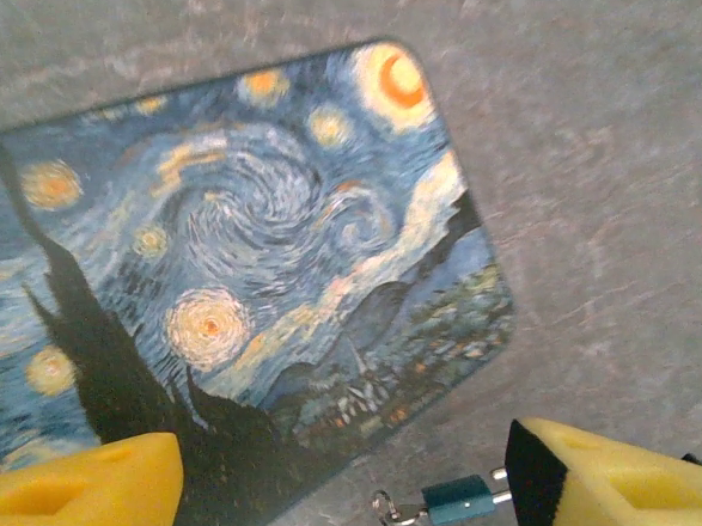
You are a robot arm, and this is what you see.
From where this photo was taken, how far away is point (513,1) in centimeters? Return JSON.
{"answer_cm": 32.3}
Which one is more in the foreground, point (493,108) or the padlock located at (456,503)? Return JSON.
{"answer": "padlock located at (456,503)"}
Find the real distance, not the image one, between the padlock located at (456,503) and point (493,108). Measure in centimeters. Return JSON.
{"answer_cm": 23.5}
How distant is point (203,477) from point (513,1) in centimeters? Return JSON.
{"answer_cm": 34.2}
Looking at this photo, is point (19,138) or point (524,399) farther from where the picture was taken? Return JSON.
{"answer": "point (524,399)"}
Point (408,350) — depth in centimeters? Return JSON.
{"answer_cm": 16.5}
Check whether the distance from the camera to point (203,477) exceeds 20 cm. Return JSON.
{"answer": false}
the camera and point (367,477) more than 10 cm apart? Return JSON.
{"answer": true}
